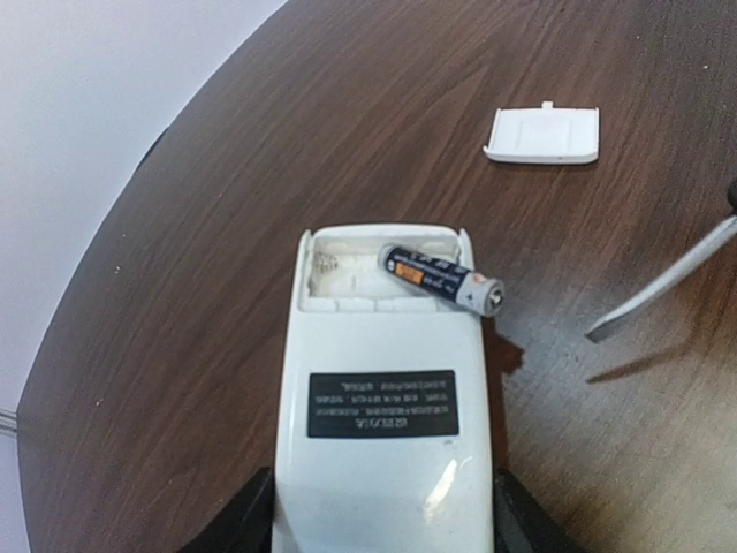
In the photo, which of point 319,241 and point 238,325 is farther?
point 238,325

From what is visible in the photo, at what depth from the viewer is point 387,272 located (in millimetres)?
120

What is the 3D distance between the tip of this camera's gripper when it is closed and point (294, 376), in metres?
0.04

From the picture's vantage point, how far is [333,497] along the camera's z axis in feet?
0.26

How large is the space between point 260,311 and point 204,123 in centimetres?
28.6

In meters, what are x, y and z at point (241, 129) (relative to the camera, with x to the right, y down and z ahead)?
(-0.119, -0.138, 0.304)

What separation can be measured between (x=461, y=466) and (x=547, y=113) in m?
0.15

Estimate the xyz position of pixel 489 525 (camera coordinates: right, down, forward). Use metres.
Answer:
(0.026, 0.055, 0.076)

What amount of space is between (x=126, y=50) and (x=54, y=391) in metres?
0.44

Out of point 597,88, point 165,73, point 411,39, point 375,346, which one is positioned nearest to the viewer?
point 375,346

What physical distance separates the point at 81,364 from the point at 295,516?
1.155 feet

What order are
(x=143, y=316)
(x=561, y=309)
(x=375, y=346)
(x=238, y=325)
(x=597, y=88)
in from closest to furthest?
(x=375, y=346) < (x=561, y=309) < (x=597, y=88) < (x=238, y=325) < (x=143, y=316)

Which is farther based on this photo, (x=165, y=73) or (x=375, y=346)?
(x=165, y=73)

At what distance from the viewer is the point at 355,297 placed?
4.34 inches

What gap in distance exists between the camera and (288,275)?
0.19 meters

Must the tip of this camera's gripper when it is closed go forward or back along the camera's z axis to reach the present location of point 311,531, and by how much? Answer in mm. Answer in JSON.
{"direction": "back", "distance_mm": 17}

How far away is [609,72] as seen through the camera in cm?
14.8

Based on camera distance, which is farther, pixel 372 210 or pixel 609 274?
pixel 372 210

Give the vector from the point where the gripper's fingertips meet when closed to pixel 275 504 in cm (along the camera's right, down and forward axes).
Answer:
(-2.6, -0.2, -1.2)

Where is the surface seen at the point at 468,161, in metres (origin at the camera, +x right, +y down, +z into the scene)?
(0.041, -0.058, 0.167)

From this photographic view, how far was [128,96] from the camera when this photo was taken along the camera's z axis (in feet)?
1.33

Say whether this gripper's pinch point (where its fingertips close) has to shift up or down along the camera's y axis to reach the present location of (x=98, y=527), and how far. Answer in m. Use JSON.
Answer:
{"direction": "down", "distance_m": 0.123}

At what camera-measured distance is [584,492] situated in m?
0.10

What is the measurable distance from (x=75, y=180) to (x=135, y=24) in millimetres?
227

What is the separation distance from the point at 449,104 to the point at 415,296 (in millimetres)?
129

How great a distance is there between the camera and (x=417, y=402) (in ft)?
0.30

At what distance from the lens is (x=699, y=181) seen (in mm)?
110
